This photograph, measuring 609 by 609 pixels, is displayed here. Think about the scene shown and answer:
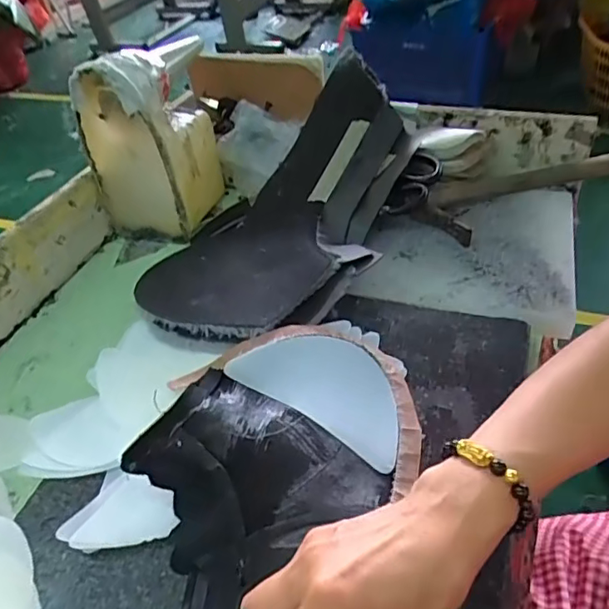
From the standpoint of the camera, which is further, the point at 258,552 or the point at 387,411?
the point at 387,411

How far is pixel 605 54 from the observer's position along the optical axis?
7.708 feet

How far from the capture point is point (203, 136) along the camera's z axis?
62.4 cm

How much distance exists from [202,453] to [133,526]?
0.241ft

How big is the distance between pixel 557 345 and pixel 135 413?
1.254 ft

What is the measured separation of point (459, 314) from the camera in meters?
0.48

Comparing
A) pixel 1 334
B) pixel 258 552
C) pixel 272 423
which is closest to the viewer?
pixel 258 552

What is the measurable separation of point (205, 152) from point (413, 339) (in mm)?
343

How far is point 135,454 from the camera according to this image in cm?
34.8

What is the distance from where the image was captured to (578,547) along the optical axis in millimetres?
440

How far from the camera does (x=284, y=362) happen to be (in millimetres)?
437

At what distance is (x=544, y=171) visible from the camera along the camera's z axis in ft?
2.01

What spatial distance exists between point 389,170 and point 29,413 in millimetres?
443

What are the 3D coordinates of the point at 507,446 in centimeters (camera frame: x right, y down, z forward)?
(11.3, 7.9, 29.9)

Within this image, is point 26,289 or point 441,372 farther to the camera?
point 26,289

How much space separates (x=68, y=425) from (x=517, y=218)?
486mm

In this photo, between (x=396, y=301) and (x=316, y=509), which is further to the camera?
(x=396, y=301)

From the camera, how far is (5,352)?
1.834 ft

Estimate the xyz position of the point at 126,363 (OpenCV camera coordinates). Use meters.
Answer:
(-0.155, 0.051, 0.472)

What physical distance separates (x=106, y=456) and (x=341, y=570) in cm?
23.3

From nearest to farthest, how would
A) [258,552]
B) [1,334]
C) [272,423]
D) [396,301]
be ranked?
[258,552], [272,423], [396,301], [1,334]

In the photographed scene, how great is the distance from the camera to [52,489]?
406 millimetres

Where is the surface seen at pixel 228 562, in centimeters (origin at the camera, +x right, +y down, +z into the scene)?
(-4.8, 16.2, 33.8)
